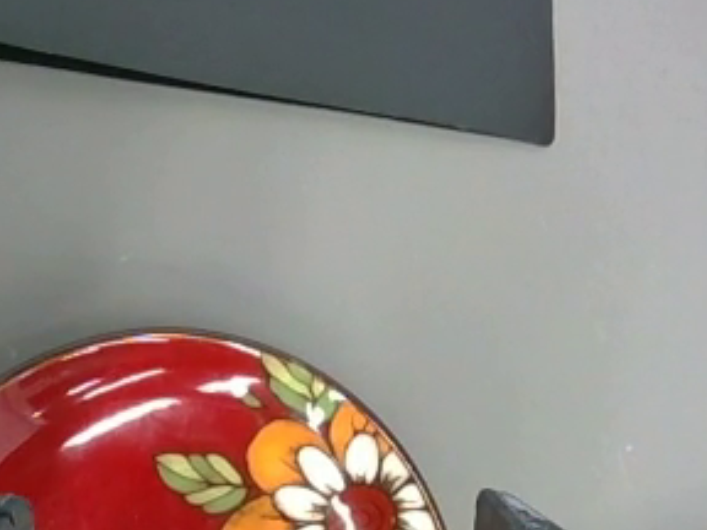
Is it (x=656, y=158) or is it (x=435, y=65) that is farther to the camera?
(x=656, y=158)

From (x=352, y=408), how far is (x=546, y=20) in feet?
0.511

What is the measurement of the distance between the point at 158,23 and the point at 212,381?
10.3 cm

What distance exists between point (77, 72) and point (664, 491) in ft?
0.727

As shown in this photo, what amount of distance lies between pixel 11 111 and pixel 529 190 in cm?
16.1

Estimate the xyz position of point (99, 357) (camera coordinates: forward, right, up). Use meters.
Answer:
(0.234, -0.064, -0.023)

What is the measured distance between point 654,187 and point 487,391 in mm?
98

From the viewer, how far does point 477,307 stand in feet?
0.990

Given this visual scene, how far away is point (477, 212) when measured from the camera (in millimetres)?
310

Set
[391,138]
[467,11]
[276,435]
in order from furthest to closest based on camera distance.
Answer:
[467,11]
[391,138]
[276,435]

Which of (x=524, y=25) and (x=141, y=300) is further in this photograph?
(x=524, y=25)

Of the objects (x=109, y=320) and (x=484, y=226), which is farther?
(x=484, y=226)

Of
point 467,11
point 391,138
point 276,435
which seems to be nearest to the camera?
point 276,435

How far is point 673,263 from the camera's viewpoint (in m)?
0.336

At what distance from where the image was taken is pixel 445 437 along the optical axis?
11.26 inches

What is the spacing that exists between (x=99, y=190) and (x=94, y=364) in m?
0.054

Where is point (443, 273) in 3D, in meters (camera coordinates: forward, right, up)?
(0.300, 0.027, -0.003)

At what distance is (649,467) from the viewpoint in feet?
1.027

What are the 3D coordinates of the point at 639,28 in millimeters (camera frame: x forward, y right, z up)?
(354, 97, 80)

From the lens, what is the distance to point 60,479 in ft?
0.748

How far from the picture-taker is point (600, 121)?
0.338 meters

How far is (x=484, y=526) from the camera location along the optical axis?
14.2 cm

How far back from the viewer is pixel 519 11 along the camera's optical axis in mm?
334
